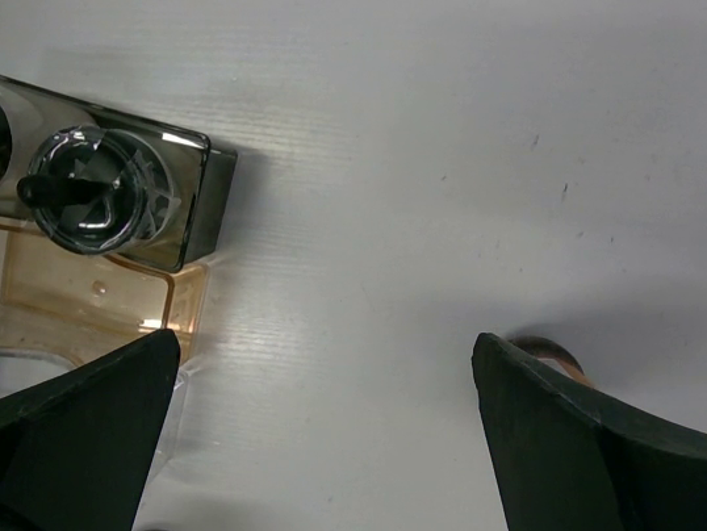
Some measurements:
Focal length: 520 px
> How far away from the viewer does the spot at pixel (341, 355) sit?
The camera is 357 mm from the spot at pixel (341, 355).
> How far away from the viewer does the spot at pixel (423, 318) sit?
The camera is 348 mm from the spot at pixel (423, 318).
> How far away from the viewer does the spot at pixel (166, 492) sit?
The camera is 385 mm from the spot at pixel (166, 492).
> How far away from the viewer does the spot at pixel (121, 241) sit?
The camera is 243 mm from the spot at pixel (121, 241).
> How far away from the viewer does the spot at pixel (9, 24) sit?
The camera is 347 mm from the spot at pixel (9, 24).
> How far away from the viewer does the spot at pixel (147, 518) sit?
The camera is 389 mm from the spot at pixel (147, 518).
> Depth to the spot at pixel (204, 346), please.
Estimated at 366 mm.
